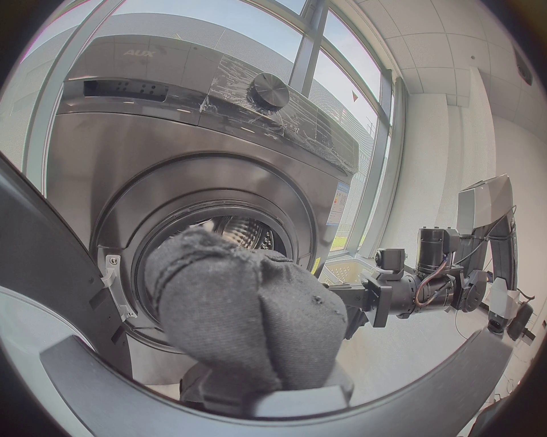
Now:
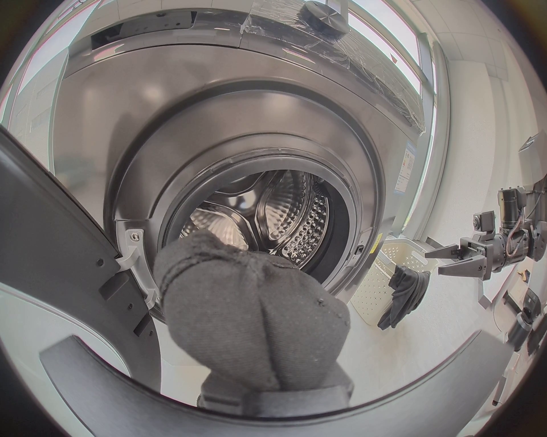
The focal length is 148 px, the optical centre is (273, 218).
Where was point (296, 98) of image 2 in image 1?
[239, 163]
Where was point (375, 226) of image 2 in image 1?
[312, 252]
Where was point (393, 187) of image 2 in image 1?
[326, 221]
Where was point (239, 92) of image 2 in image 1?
[197, 159]
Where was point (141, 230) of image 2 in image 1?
[118, 256]
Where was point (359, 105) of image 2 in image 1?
[290, 163]
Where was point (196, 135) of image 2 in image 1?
[164, 190]
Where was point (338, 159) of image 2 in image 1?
[272, 205]
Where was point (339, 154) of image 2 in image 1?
[273, 201]
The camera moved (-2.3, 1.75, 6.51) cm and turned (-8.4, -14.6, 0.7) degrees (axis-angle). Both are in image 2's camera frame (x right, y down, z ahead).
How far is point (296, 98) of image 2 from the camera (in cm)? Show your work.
Match in image 1: (239, 163)
Lens distortion: too large to triangulate
Depth ≈ 12.5 cm
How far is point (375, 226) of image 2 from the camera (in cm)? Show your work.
Match in image 1: (312, 252)
Lens distortion: too large to triangulate
Depth ≈ 27.0 cm
